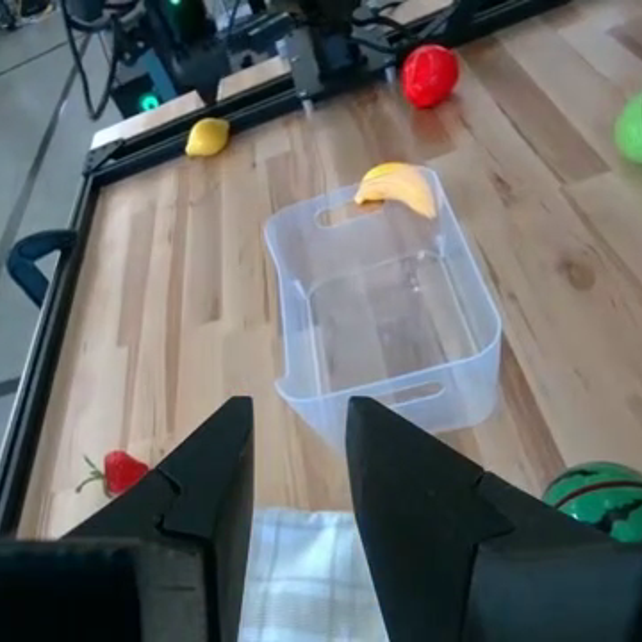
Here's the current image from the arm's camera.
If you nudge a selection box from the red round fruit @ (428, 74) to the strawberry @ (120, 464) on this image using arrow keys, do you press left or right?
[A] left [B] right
[A]
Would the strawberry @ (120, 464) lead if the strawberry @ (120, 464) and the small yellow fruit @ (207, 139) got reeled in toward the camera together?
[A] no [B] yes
[B]
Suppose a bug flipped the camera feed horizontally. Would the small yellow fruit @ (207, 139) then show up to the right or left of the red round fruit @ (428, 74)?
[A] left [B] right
[B]
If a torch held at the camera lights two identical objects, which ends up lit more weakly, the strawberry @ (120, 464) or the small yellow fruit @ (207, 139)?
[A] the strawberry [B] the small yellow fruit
[B]
